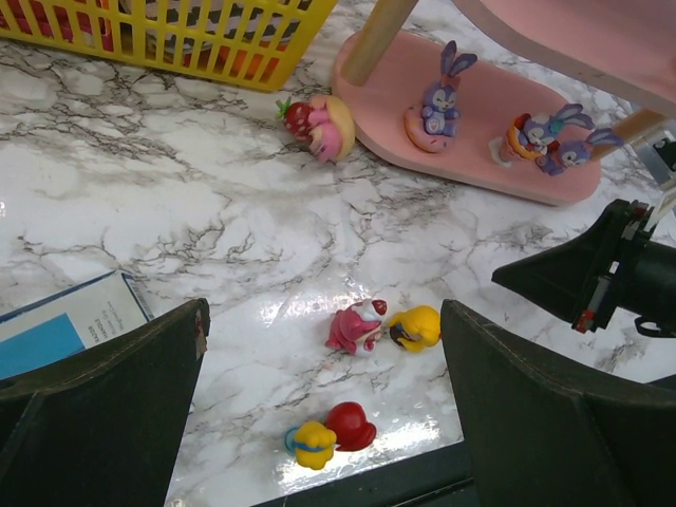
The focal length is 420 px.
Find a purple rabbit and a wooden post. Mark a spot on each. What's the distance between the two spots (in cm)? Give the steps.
Purple rabbit: at (439, 113), depth ≈ 42.8 cm
Wooden post: at (388, 16), depth ≈ 35.6 cm
Difference in the image plane ≈ 8.6 cm
Depth difference = 42.8 − 35.6 = 7.2 cm
Straight-line distance = √(difference in the image plane² + depth difference²) = √(8.6² + 7.2²) = 11.2 cm
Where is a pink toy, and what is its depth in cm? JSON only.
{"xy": [355, 326], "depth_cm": 32.8}
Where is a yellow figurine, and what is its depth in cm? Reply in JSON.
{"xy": [414, 327], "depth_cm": 35.6}
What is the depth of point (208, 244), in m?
0.35
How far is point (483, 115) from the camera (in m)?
0.50
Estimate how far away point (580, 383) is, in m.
0.07
